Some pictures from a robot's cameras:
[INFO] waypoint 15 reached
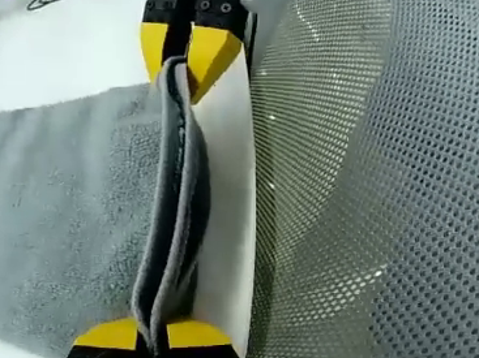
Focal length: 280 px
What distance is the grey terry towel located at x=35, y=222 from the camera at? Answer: 137 mm
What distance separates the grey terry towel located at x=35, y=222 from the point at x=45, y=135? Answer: 75 mm
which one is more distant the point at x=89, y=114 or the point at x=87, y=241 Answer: the point at x=89, y=114
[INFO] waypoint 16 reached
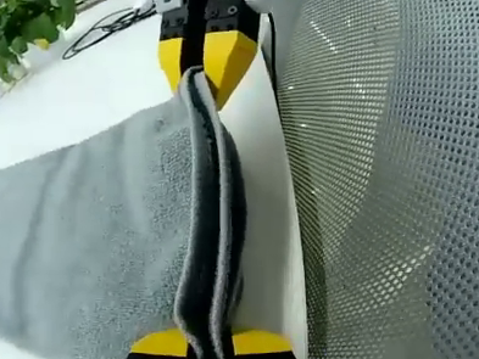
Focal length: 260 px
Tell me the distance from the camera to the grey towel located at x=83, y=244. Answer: 150 mm
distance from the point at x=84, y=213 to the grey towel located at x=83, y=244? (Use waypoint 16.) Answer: 26 mm
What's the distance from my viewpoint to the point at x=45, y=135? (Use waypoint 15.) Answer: 173 mm
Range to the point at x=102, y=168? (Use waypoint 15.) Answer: 159 mm
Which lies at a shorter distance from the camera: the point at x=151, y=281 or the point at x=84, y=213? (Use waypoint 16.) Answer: the point at x=151, y=281
